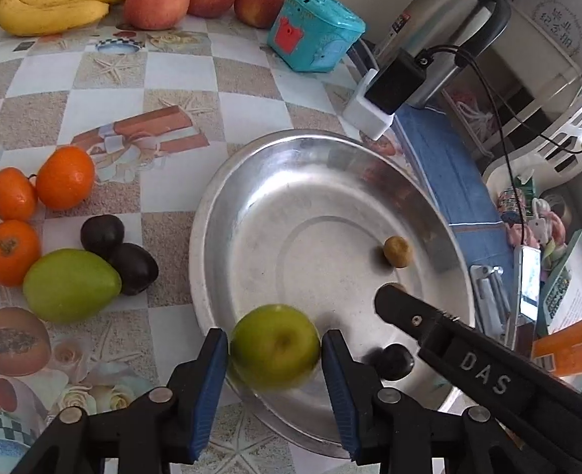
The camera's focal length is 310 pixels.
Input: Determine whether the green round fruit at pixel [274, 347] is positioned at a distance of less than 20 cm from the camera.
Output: Yes
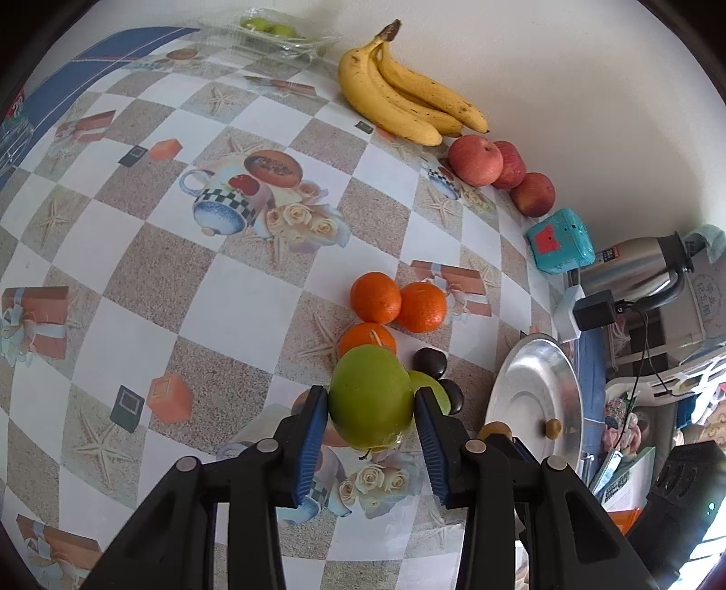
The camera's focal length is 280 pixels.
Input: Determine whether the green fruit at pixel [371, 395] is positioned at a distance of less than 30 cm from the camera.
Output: Yes
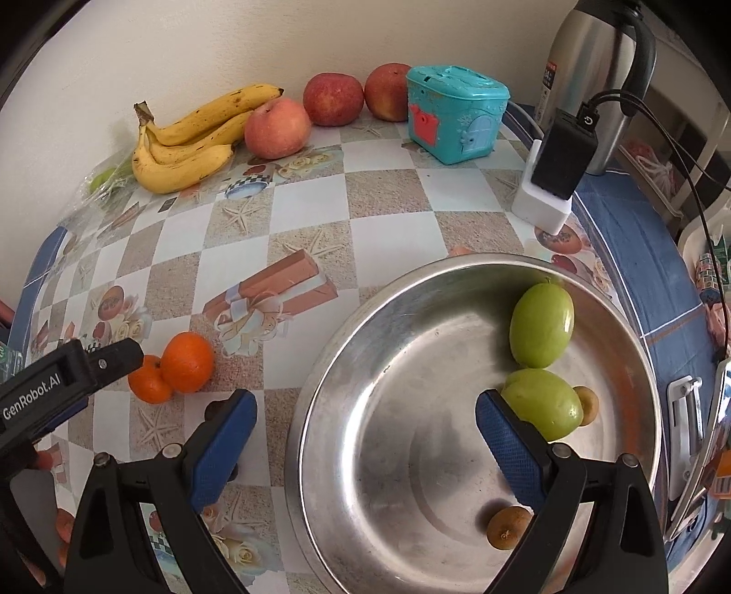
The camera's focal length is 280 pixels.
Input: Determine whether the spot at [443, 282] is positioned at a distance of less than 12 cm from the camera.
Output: No
